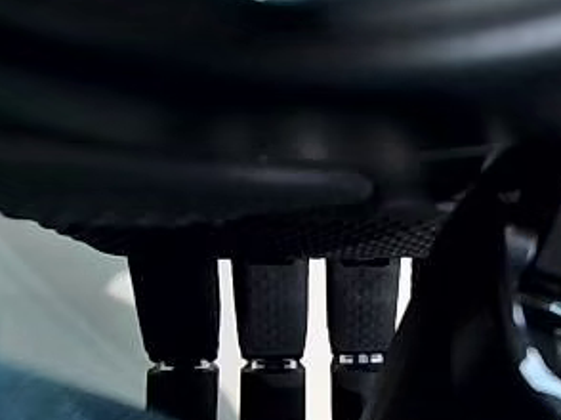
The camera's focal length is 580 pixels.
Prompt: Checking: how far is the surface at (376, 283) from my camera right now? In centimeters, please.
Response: 11.5 centimeters.

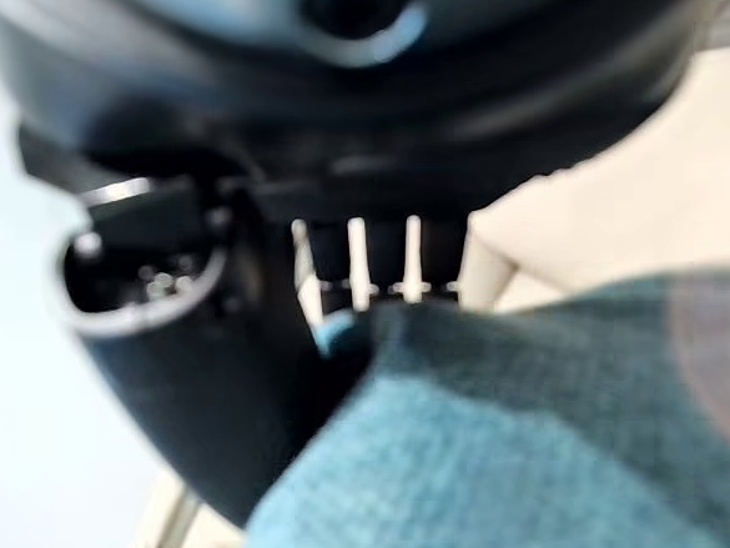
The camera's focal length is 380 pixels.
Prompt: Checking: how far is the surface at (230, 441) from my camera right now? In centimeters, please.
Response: 6.4 centimeters.

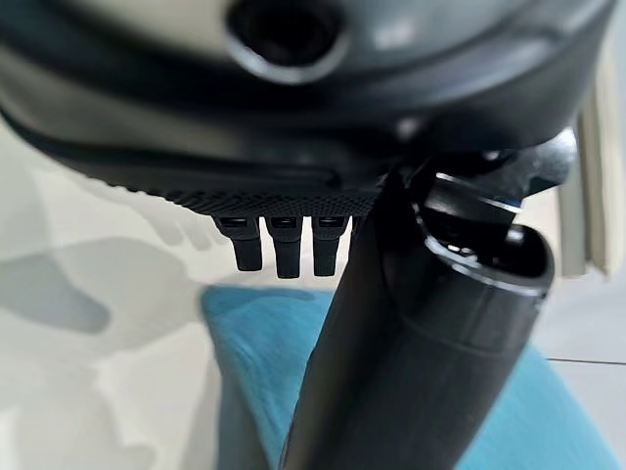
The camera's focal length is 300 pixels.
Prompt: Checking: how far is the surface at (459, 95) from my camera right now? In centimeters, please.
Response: 4.8 centimeters.

